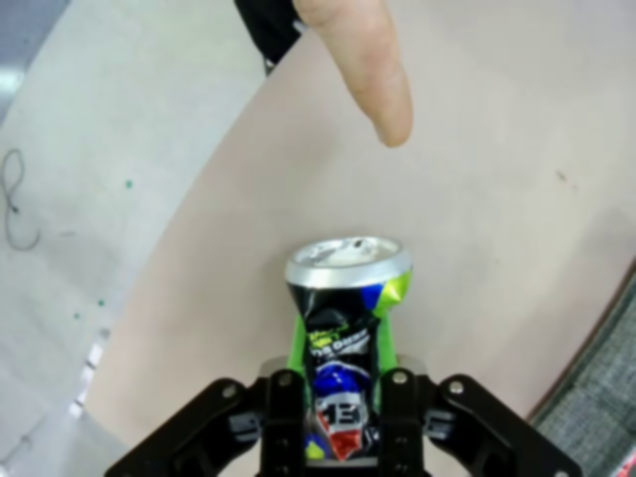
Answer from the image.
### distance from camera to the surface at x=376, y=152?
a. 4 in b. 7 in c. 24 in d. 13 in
b

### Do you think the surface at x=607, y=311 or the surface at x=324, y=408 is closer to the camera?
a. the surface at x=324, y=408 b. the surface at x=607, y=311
a

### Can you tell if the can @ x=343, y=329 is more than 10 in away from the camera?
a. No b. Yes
a

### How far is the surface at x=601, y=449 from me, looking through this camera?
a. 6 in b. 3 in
a

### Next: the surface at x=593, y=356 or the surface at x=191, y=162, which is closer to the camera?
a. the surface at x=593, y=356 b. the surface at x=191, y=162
a

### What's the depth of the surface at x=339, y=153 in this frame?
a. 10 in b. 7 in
b

